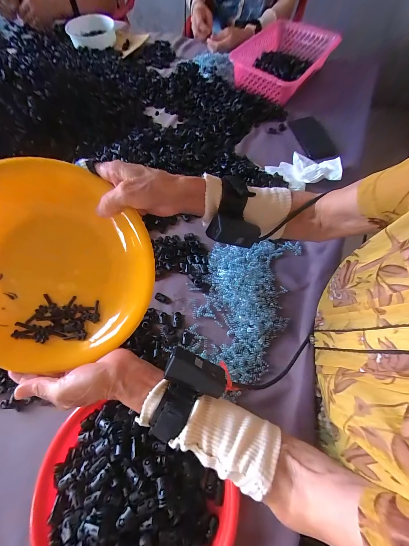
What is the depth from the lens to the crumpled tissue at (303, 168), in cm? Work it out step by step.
Opposite edges: (264, 167), (342, 176)
Actual size parallel to the image plane: about 18.3 cm
Apparent size = sqrt((342 - 264)^2 + (176 - 167)^2) = 79 px
Focal length: about 220 px
Depth = focal length * actual size / apparent size = 220 * 18.3 / 79 = 51.0 cm
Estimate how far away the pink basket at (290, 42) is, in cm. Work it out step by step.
Opposite edges: (234, 83), (340, 35)
Actual size parallel to the image plane: about 35.1 cm
Apparent size = sqrt((340 - 234)^2 + (83 - 35)^2) = 116 px
Depth = focal length * actual size / apparent size = 220 * 35.1 / 116 = 66.6 cm
